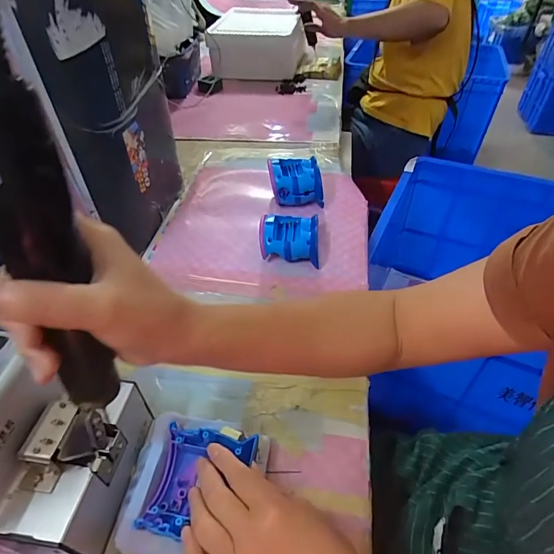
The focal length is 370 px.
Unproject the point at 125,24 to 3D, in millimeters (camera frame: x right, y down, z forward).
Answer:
(-318, -531, 798)

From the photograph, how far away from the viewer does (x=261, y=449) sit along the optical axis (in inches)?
14.26

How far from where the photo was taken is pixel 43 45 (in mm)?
354

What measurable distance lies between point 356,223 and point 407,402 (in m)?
0.346

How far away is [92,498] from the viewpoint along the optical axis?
314mm

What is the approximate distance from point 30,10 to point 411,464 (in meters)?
0.629

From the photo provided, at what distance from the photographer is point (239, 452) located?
31.6 cm

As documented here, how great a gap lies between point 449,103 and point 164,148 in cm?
94.4

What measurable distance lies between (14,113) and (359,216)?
0.539 meters

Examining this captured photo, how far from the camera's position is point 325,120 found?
926 mm

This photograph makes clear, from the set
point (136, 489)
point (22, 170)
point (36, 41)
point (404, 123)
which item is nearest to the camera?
point (22, 170)

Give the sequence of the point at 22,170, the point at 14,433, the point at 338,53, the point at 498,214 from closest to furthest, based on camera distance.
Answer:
1. the point at 22,170
2. the point at 14,433
3. the point at 498,214
4. the point at 338,53

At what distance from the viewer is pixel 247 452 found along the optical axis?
12.67 inches

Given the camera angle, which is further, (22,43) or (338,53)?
(338,53)

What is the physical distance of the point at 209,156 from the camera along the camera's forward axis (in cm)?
80.0

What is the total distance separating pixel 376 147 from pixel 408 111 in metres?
0.140

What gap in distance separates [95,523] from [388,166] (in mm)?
1184

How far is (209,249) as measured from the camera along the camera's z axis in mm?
571

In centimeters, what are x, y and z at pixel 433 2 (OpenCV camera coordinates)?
(36.6, -64.1, 87.7)

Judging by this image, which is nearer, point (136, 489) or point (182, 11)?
point (136, 489)

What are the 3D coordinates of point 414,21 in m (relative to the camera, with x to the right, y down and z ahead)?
(0.328, -0.607, 0.893)

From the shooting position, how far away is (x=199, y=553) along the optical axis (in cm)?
26.1

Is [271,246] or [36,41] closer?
[36,41]
